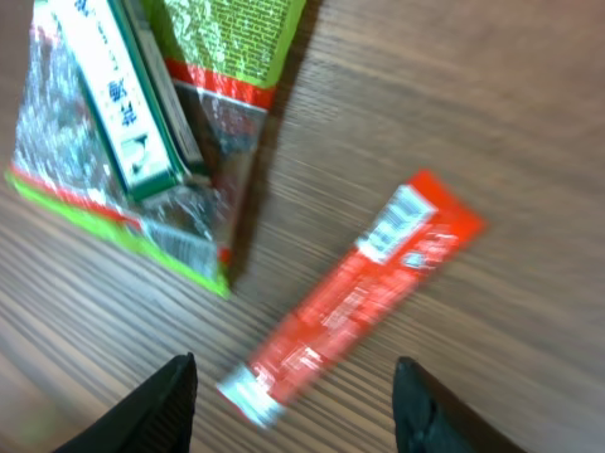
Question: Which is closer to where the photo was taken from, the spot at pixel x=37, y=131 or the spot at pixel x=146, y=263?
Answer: Pretty sure it's the spot at pixel x=37, y=131.

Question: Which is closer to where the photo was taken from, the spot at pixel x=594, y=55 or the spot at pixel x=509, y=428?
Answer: Pretty sure it's the spot at pixel x=594, y=55.

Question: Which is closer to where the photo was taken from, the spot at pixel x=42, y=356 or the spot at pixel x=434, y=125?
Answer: Pretty sure it's the spot at pixel x=434, y=125.

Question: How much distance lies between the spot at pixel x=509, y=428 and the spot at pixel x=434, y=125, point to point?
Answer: 13.5 centimetres or so.

